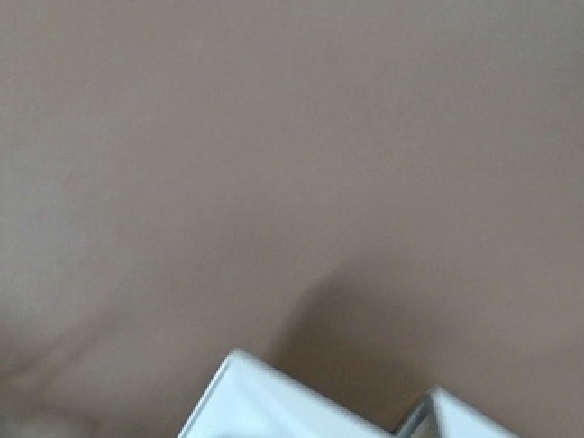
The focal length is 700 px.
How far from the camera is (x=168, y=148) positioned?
1.541ft

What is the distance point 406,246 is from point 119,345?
0.717 ft

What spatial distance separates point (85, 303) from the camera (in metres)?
0.502

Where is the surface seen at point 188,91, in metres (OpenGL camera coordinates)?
(-0.067, 0.083, -0.460)

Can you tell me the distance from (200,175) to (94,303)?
0.124 m

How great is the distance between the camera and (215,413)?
16.50 inches

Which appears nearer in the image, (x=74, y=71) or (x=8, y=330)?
(x=74, y=71)

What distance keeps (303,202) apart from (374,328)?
102mm

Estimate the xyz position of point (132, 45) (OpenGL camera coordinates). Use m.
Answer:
(-0.102, 0.111, -0.456)

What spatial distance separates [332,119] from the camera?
1.495 ft

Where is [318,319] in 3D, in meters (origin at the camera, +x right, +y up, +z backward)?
(0.019, -0.071, -0.489)

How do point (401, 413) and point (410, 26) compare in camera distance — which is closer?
point (410, 26)

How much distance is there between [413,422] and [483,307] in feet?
0.313

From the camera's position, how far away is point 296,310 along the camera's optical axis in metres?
0.489

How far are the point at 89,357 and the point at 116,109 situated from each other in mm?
183

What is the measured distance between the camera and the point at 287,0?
1.446 ft

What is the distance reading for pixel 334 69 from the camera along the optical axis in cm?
44.8

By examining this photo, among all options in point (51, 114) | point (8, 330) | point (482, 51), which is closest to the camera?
point (482, 51)

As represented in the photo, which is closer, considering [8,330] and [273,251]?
[273,251]

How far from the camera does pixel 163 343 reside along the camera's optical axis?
50.4 centimetres

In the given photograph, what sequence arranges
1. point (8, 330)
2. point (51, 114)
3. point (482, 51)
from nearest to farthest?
point (482, 51) → point (51, 114) → point (8, 330)

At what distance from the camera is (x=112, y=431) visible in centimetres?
52.5

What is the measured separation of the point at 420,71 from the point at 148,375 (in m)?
0.288
